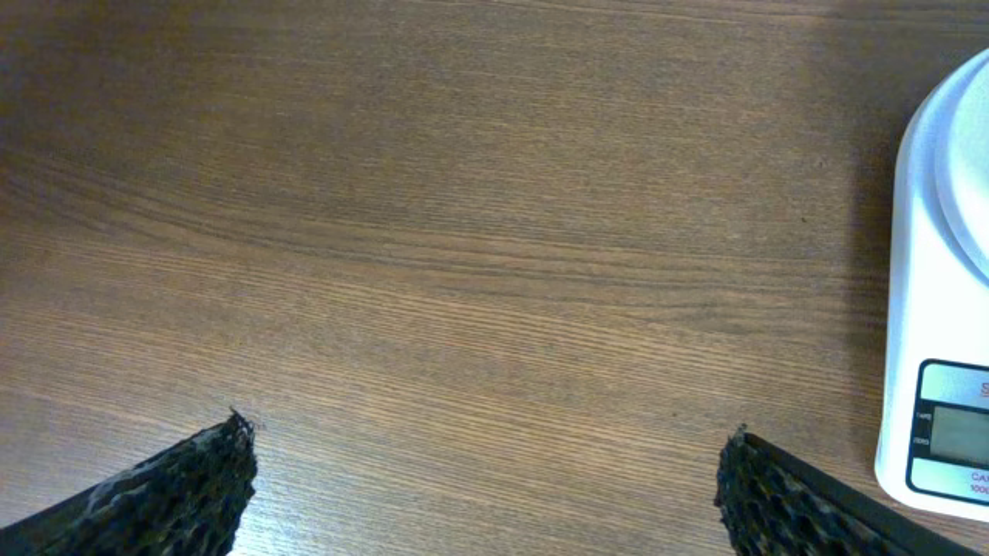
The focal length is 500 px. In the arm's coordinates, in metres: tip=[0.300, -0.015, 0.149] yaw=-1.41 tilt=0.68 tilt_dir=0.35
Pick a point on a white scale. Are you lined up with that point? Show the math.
White scale: pixel (932, 456)
Where the gripper would land if it went straight down: (541, 413)
Gap right in the picture ~ 0.162 m
Gap up in the picture ~ -0.013 m
Picture right, in the arm's axes = (cos(yaw), sin(yaw)) = (cos(-1.41), sin(-1.41)) = (0.160, -0.987)
Picture up, in the arm's axes = (-sin(yaw), cos(yaw)) = (0.987, 0.160)
Move = gap right * picture right + gap up * picture up = 0.162 * (0.160, -0.987) + (-0.013) * (0.987, 0.160) = (0.013, -0.162) m
New position = tip + move = (0.300, -0.015) + (0.013, -0.162) = (0.313, -0.177) m
Distance to move = sqrt(0.013**2 + (-0.162)**2) = 0.163 m
Lined up (within 0.02 m)? 0.163 >= 0.02, so no
